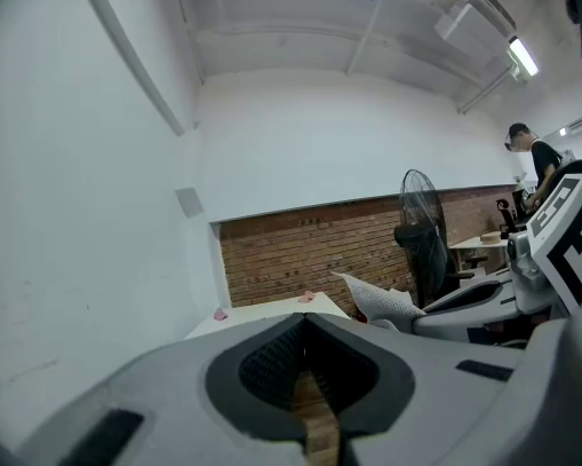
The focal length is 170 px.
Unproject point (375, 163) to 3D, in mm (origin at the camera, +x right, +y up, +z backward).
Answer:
(808, 675, -1475)

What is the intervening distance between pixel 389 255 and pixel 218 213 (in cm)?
158.8

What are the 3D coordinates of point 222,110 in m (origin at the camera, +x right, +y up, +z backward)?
(-0.680, 1.178, -1.412)

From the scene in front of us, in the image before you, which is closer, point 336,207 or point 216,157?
point 216,157

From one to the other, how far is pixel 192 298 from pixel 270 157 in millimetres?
1235

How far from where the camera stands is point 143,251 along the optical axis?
0.707m

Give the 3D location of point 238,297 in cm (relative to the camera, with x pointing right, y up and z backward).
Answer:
(-44.5, -53.8, -138.4)

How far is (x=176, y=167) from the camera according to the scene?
1106 mm

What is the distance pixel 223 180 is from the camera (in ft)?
4.356

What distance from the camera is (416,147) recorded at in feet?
5.138

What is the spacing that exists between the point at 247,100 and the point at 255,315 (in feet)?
6.188

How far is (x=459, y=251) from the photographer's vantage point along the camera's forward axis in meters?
1.585

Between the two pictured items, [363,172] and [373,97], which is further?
[373,97]

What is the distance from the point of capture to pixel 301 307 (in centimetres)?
97.0

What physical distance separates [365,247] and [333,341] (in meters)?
1.602

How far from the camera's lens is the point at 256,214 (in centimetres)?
133.9

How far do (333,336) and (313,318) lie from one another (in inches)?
0.90

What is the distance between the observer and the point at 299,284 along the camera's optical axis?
1435mm

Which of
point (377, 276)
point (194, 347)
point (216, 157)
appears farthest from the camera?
point (377, 276)

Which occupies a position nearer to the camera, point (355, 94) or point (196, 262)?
point (196, 262)

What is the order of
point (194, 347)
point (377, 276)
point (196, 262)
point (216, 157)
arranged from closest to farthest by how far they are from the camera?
point (194, 347) → point (196, 262) → point (216, 157) → point (377, 276)

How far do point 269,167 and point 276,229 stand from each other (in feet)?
1.724

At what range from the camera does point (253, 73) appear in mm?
1518
